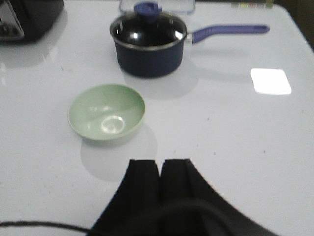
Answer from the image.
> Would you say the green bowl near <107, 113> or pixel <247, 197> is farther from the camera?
green bowl near <107, 113>
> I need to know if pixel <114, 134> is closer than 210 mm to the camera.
no
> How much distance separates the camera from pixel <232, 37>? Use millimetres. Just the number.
681
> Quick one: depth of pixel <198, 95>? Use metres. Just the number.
0.527
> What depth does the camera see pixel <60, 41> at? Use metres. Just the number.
0.658
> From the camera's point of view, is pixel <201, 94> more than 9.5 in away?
yes
